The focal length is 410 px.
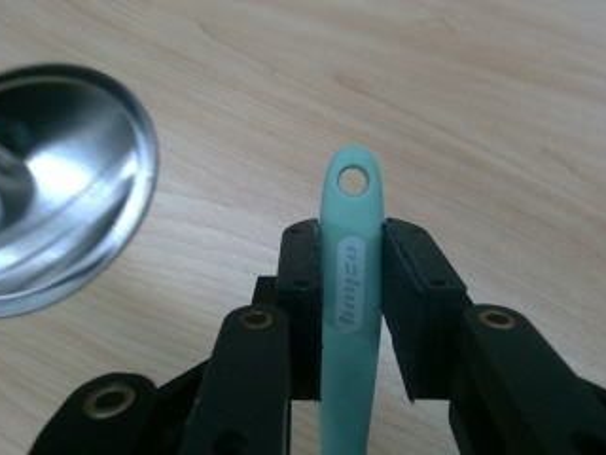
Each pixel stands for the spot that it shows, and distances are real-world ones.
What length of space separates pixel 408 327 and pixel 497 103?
182mm

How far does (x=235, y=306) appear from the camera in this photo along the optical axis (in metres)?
0.193

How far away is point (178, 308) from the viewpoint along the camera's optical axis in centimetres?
19.4

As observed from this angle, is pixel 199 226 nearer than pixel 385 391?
No

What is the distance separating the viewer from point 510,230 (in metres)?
0.195

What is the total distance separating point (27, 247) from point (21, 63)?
0.122m

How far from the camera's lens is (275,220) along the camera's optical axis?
205 millimetres

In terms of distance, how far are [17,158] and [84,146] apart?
0.034m

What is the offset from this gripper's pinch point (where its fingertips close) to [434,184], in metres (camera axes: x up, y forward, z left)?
(0.028, 0.093, -0.054)

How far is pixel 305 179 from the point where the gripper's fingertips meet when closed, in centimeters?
10.5

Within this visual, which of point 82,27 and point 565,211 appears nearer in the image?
point 565,211

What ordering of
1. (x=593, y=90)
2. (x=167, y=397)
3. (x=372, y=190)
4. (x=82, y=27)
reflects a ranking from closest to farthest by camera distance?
(x=167, y=397) < (x=372, y=190) < (x=593, y=90) < (x=82, y=27)

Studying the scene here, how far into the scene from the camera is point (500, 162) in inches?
8.13

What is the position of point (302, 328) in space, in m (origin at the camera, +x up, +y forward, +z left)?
(-0.019, 0.078, 0.000)

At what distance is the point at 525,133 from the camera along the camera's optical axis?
0.211 meters

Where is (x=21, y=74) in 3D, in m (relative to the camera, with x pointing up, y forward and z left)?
(0.089, 0.244, 0.164)

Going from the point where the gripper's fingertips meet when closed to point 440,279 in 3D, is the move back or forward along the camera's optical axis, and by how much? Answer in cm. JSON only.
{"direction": "back", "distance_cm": 3.6}

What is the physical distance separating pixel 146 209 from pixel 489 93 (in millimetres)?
192

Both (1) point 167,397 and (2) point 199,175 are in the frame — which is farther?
(2) point 199,175

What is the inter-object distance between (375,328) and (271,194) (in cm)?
11.9

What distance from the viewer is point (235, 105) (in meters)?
0.230

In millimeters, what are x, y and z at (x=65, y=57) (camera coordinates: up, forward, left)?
(102, 251, 143)

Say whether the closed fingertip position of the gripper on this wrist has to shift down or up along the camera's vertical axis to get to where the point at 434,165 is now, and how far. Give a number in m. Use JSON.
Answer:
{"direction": "up", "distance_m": 0.038}

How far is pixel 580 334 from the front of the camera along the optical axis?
177 millimetres

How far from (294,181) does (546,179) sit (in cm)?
12.7

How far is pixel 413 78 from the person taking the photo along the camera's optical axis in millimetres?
227

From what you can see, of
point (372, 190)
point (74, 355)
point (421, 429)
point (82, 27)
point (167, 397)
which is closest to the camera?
point (167, 397)
